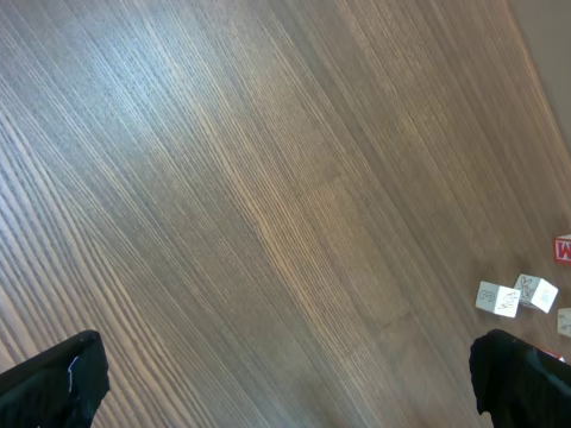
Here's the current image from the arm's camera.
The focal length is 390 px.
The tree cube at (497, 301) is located 385 mm from the end effector's fingertips.
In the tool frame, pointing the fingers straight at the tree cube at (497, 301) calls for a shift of 214 mm right and 190 mm down.
